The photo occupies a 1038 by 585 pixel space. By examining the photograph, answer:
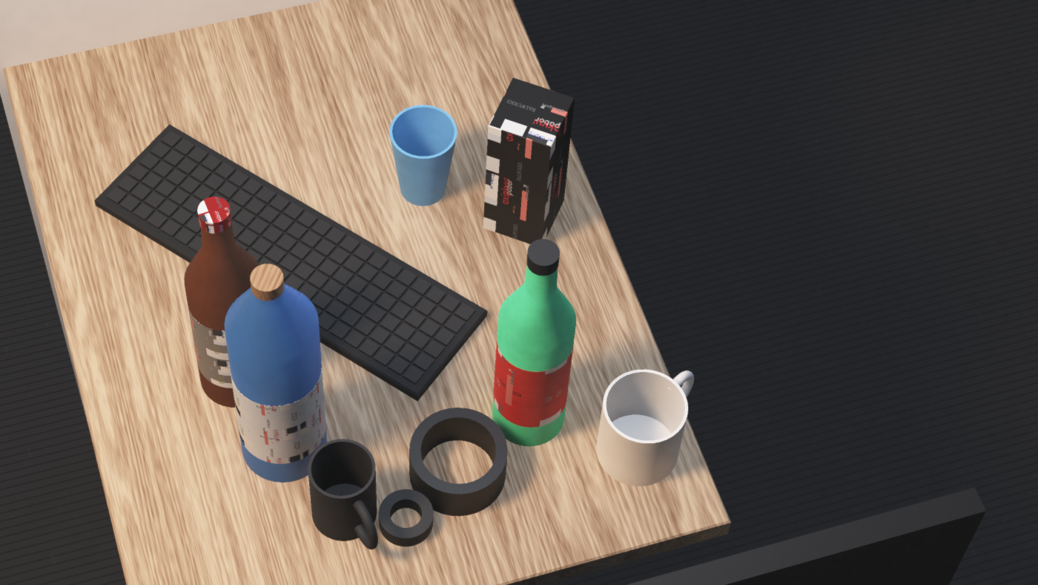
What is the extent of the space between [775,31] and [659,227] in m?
0.478

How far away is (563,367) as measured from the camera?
2035 mm

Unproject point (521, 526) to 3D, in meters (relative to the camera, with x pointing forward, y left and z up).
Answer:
(2.093, -0.003, -0.237)

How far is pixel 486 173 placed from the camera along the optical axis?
86.83 inches

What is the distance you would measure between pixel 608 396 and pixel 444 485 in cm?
18.8

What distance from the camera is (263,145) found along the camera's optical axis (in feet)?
7.681

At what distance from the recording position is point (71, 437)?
3121 millimetres

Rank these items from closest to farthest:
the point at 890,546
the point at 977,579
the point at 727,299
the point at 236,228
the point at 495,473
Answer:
the point at 890,546 < the point at 495,473 < the point at 236,228 < the point at 977,579 < the point at 727,299

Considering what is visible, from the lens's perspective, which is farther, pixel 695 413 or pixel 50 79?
pixel 695 413

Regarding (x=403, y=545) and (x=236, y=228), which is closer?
(x=403, y=545)

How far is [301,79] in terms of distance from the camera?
94.29 inches

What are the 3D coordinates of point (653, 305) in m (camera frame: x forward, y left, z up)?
(3.297, -0.214, -0.021)

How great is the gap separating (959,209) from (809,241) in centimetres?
26.5

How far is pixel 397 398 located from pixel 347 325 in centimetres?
9.8

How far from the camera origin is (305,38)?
7.970 ft

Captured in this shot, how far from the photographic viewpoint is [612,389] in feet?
6.859

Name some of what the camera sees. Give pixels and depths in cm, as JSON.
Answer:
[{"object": "mug", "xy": [344, 491], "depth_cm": 210.1}]

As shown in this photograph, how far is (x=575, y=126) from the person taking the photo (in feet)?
11.441
